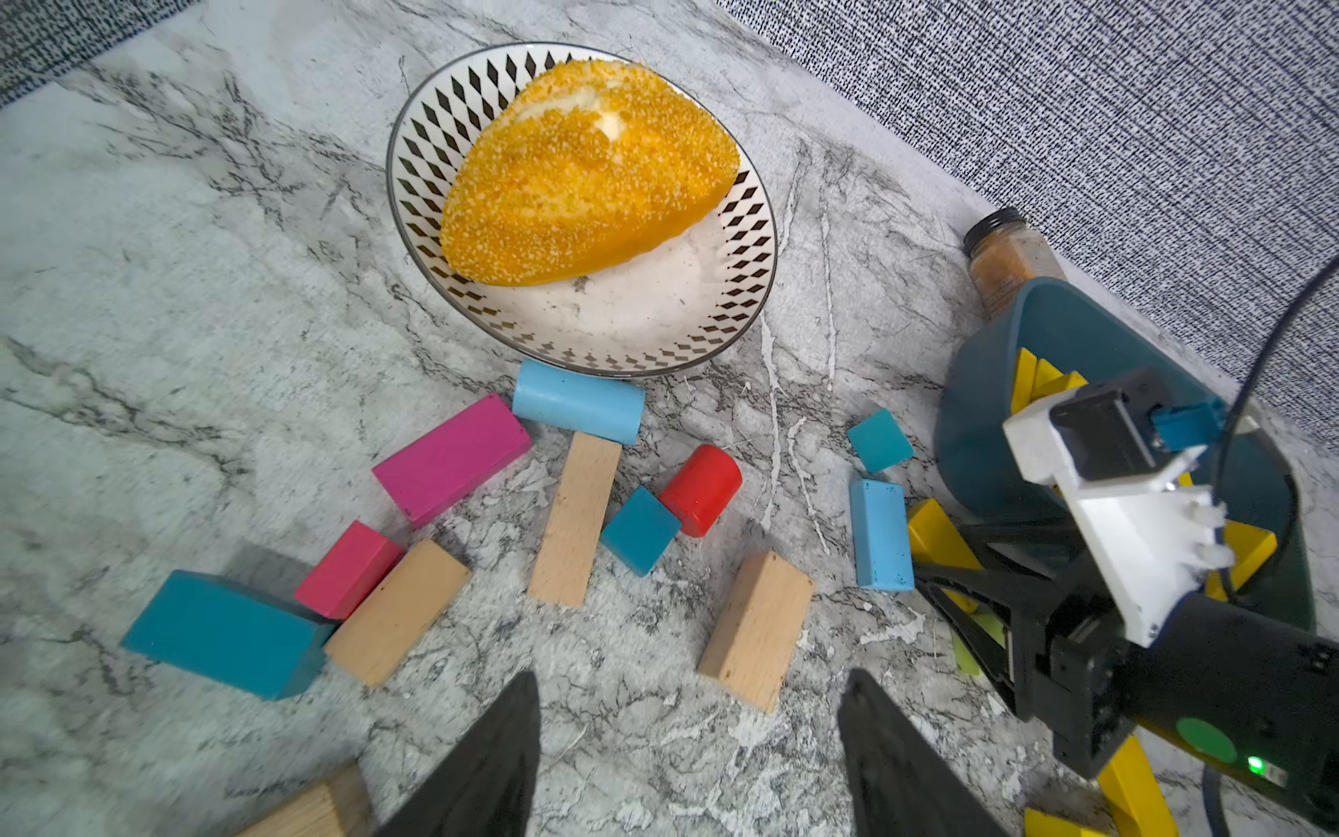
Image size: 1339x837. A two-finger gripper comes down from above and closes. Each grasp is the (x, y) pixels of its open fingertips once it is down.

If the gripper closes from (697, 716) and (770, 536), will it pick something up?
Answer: Yes

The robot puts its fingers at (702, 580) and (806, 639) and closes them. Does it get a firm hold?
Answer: Yes

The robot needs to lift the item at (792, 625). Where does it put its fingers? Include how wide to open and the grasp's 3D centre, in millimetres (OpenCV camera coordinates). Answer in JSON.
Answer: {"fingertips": [[709, 711], [776, 550]], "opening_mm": 79, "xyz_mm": [30, 91, 230]}

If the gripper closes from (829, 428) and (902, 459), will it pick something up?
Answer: Yes

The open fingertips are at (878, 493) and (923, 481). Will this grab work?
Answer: No

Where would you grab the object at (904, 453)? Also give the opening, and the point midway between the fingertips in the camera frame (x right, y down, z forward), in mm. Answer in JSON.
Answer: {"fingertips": [[843, 400], [887, 499]], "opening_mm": 61, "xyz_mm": [110, 13, 284]}

